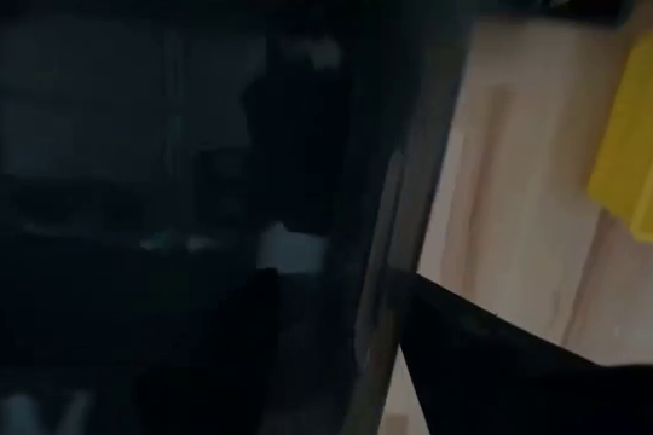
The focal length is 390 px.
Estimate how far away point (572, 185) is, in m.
0.24
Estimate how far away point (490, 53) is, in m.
0.22
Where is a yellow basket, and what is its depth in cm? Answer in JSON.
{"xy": [641, 173], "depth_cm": 18.5}
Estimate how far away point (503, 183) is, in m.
0.24
